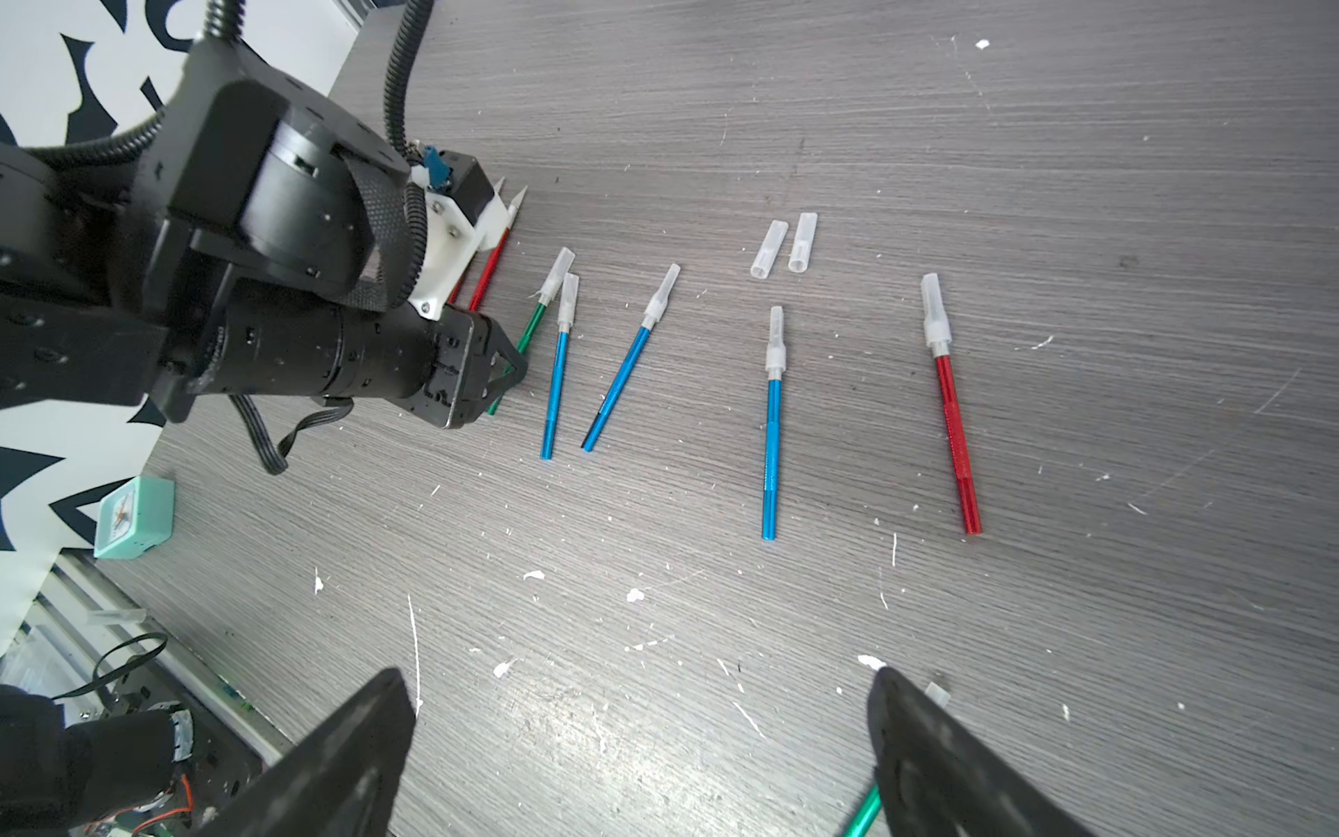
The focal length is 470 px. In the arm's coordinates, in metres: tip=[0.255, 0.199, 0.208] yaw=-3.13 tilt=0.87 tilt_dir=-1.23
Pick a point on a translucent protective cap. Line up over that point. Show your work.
Translucent protective cap: pixel (569, 280)
Where the gripper would land: (772, 635)
Error right in the image ~ -0.141 m
Error up in the image ~ 0.247 m
Image right, in the arm's axes = (cos(yaw), sin(yaw)) = (cos(-3.13), sin(-3.13)) = (-1.000, -0.012)
Image up, in the arm's axes = (-sin(yaw), cos(yaw)) = (0.012, -1.000)
Move = error right * image right + error up * image up = -0.141 * (-1.000, -0.012) + 0.247 * (0.012, -1.000) = (0.144, -0.245) m
Goal = tip + move = (0.255, 0.199) + (0.144, -0.245) = (0.399, -0.046) m
Distance to move = sqrt(0.144**2 + (-0.245)**2) = 0.284 m
Lined up before the move (within 0.02 m)? 0.284 >= 0.02, so no
